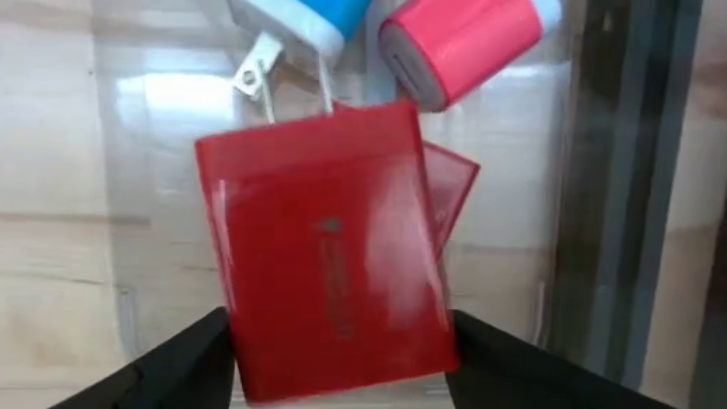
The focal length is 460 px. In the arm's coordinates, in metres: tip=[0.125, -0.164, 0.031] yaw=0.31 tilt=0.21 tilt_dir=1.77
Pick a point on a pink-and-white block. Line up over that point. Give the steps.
Pink-and-white block: at (464, 40)
Going straight down, the gripper lands at: (342, 328)
Error right in the image ≈ 0.028 m
Error up in the image ≈ 0.068 m
Image right, in the arm's axes = (cos(yaw), sin(yaw)) = (cos(0.31), sin(0.31)) = (0.952, 0.305)
Image up, in the arm's axes = (-sin(yaw), cos(yaw)) = (-0.305, 0.952)
Move = error right * image right + error up * image up = 0.028 * (0.952, 0.305) + 0.068 * (-0.305, 0.952) = (0.006, 0.073) m
New position = tip + move = (0.125, -0.164) + (0.006, 0.073) = (0.131, -0.091) m
Length of the move = sqrt(0.006^2 + 0.073^2) = 0.073 m
Lined up already (within 0.02 m)? 0.073 >= 0.02, so no
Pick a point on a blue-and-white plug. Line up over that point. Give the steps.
Blue-and-white plug: at (300, 20)
Going straight down, the gripper lands at: (342, 328)
Error right in the image ≈ -0.010 m
Error up in the image ≈ 0.070 m
Image right, in the arm's axes = (cos(yaw), sin(yaw)) = (cos(0.31), sin(0.31)) = (0.952, 0.305)
Image up, in the arm's axes = (-sin(yaw), cos(yaw)) = (-0.305, 0.952)
Move = error right * image right + error up * image up = -0.010 * (0.952, 0.305) + 0.070 * (-0.305, 0.952) = (-0.031, 0.064) m
New position = tip + move = (0.125, -0.164) + (-0.031, 0.064) = (0.094, -0.100) m
Length of the move = sqrt((-0.031)^2 + 0.064^2) = 0.071 m
Lined up already (within 0.02 m)? 0.071 >= 0.02, so no
